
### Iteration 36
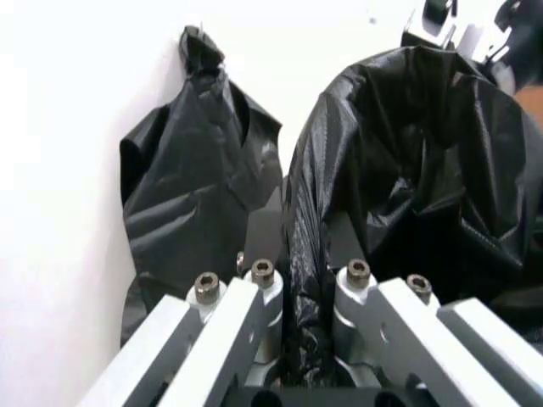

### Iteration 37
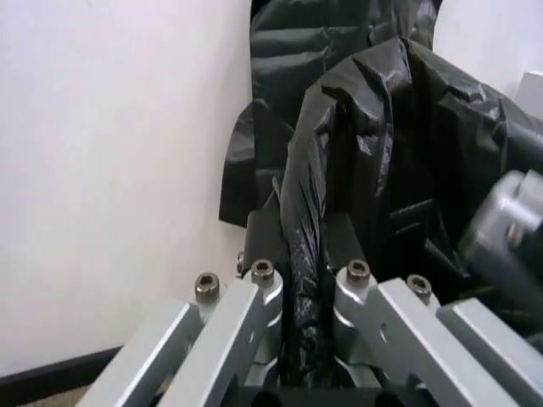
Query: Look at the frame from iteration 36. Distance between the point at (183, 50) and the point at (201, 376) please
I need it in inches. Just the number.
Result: 15.4
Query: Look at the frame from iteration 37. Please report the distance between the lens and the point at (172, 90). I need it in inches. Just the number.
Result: 12.4
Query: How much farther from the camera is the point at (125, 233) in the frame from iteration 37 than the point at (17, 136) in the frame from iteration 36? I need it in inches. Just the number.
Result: 3.1
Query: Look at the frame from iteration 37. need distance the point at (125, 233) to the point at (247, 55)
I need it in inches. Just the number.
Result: 9.3
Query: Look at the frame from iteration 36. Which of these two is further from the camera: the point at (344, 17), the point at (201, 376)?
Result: point at (344, 17)
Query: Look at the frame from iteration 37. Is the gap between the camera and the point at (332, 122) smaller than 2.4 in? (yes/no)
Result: no
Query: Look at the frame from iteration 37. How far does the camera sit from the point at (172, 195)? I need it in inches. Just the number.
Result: 14.2
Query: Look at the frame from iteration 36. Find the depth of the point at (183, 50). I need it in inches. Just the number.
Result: 15.2
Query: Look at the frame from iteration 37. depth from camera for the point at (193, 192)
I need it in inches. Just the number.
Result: 14.4
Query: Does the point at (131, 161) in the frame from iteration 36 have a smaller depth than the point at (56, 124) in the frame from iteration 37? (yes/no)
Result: no
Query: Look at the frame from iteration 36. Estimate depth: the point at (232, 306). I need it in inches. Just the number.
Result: 3.1
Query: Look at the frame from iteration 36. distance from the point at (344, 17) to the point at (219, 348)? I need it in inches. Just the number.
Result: 24.9
